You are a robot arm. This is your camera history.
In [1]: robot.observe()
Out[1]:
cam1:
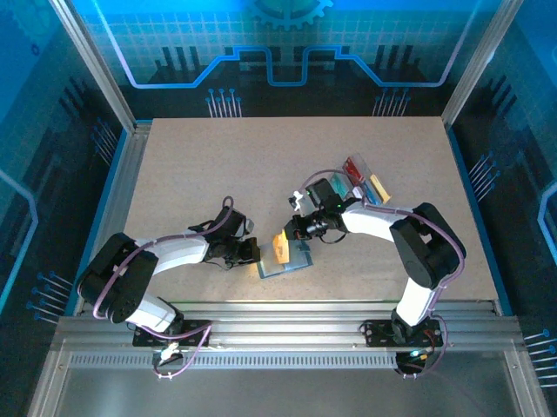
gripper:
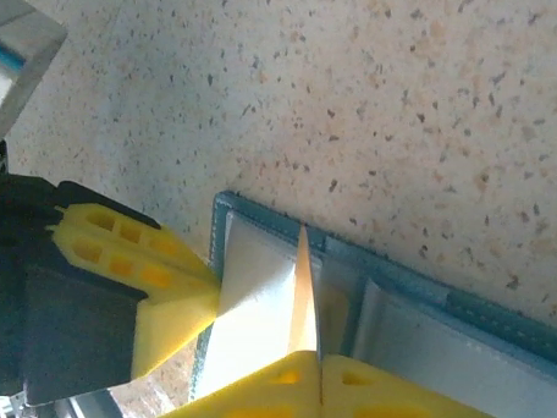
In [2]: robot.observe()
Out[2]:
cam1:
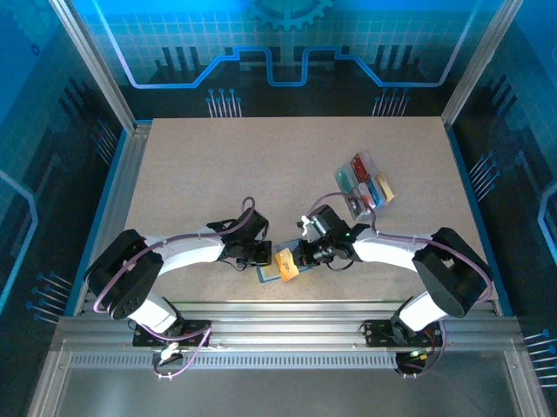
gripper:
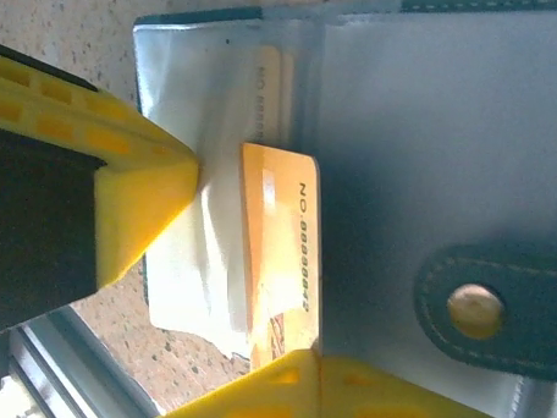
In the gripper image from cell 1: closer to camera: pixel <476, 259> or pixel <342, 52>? Pixel <476, 259>, by the look of it.
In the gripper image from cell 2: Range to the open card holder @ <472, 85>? Around 94 mm.
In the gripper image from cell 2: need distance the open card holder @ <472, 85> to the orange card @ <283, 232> Approximately 50 mm.
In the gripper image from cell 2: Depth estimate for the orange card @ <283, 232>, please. Somewhere near 104 mm.
